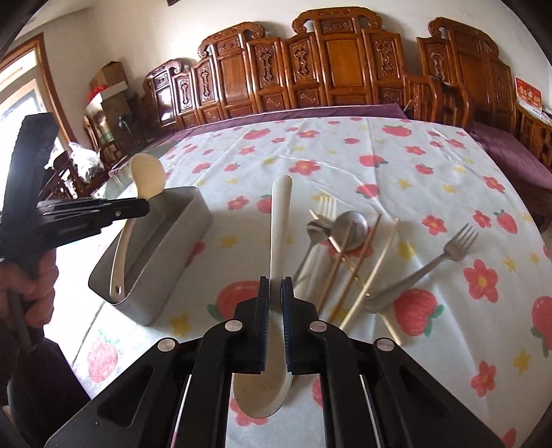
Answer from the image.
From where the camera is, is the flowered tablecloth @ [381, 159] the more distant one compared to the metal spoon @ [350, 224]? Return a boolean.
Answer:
true
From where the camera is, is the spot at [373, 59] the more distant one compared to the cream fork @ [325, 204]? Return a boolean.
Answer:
true
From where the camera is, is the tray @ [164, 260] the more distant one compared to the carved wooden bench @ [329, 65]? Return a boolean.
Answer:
false
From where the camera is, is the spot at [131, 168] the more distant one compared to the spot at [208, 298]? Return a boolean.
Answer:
false
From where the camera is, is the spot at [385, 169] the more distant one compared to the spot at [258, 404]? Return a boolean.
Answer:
true
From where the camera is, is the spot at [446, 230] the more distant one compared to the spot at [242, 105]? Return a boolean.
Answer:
false
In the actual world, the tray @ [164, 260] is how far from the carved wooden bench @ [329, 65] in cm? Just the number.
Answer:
126.0
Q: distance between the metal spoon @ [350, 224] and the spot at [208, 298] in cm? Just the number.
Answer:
18.1
